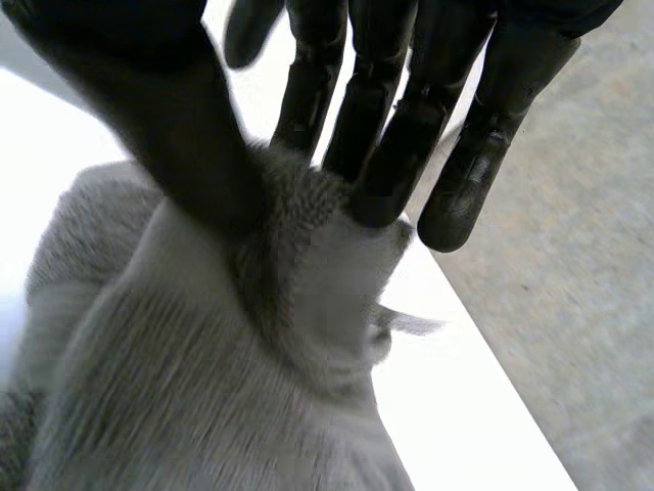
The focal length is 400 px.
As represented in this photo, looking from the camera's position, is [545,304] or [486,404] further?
[545,304]

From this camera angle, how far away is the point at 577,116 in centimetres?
67.6

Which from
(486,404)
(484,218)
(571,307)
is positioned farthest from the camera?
(484,218)

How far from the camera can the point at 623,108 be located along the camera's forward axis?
629mm

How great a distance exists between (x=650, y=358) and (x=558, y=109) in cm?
42.9

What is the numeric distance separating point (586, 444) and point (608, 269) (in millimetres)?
238

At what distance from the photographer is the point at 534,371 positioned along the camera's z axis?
58.7 cm

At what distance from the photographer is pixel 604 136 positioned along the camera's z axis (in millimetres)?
634

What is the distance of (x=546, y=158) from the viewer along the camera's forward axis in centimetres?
68.9

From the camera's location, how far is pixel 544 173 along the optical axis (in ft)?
2.237

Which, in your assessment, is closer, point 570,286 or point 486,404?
point 486,404

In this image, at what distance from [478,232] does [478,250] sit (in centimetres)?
3.3

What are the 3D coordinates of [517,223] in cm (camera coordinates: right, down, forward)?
(33.1, -3.2, 68.3)

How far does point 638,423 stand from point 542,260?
24.5 cm

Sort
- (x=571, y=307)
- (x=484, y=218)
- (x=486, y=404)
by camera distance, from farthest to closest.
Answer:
(x=484, y=218) > (x=571, y=307) > (x=486, y=404)

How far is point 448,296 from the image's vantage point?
0.651 m

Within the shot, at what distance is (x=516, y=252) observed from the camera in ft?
2.189

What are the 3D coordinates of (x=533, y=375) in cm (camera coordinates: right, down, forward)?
(30.8, 19.6, 58.5)

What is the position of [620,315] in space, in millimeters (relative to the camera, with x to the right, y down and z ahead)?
(403, 99, 540)

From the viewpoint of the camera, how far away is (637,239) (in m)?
0.556

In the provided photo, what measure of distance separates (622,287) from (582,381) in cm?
13.9

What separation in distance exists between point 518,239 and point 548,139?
0.189 meters
